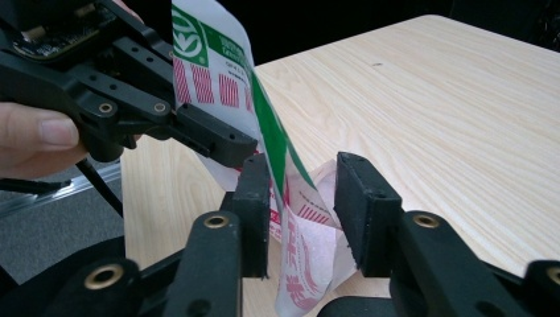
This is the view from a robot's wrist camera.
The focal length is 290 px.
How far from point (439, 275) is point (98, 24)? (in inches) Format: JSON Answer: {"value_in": 7.5}
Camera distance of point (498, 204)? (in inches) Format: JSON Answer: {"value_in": 9.4}
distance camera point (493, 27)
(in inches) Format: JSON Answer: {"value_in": 49.4}
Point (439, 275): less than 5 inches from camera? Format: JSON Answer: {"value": true}
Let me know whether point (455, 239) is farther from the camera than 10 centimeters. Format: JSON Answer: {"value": false}
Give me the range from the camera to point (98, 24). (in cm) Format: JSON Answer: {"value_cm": 15.6}
